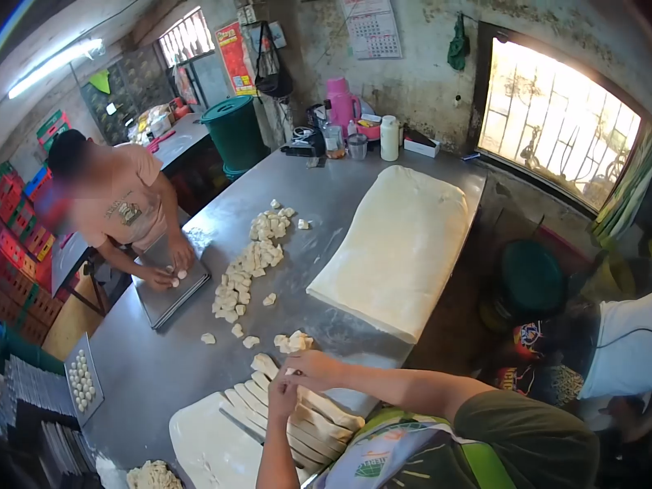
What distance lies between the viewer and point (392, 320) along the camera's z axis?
0.723 meters

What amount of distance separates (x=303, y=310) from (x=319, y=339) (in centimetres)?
11.2

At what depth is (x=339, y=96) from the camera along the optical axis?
1.158 m

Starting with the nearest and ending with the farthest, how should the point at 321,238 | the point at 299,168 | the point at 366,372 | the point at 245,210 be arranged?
the point at 366,372 < the point at 321,238 < the point at 245,210 < the point at 299,168

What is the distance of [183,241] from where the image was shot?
2.999 ft

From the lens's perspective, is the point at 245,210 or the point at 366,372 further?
the point at 245,210

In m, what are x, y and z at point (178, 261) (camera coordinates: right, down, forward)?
(-0.594, 0.066, 0.885)

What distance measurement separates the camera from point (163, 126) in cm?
232.8

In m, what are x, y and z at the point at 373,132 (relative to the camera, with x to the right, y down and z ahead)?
(0.258, -0.608, 1.247)

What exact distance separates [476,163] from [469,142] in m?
0.123

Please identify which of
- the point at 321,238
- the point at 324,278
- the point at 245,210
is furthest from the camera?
the point at 245,210

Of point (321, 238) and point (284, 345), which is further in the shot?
point (321, 238)

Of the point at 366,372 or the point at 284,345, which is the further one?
the point at 284,345

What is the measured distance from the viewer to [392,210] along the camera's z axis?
954 millimetres

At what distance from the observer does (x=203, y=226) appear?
1.140 m

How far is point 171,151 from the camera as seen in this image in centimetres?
195.3

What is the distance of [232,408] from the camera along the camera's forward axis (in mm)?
586

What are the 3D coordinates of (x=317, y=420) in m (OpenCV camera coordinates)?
(-0.023, 0.473, 0.554)

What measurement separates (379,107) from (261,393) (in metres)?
1.513

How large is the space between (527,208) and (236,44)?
2.397 m

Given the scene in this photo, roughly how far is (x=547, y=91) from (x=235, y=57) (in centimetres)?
220.5

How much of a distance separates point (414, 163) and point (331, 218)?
602mm

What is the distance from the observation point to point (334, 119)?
4.048 ft
